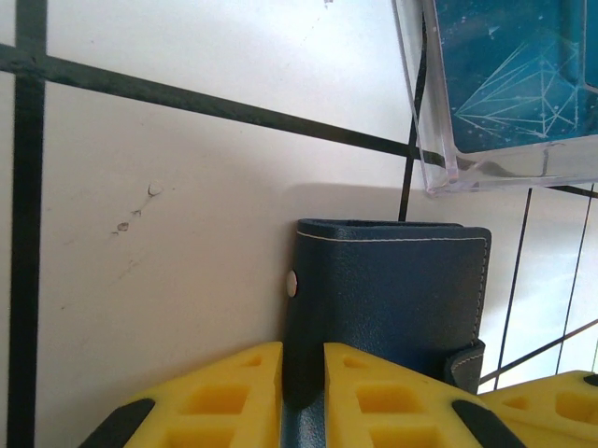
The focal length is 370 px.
Q1. What is the depth value of the spot at (456,146)? In meters, please. Roughly is fine.
A1. Roughly 0.12 meters

Q2. distance from camera to the snap stud at (292,282)? In meters, please. Roughly is fine.
A2. Roughly 0.09 meters

Q3. Give me the direct distance from the snap stud at (292,282) to the blue credit card at (509,75). In meters, please. Roughly is fine.
A3. Roughly 0.08 meters

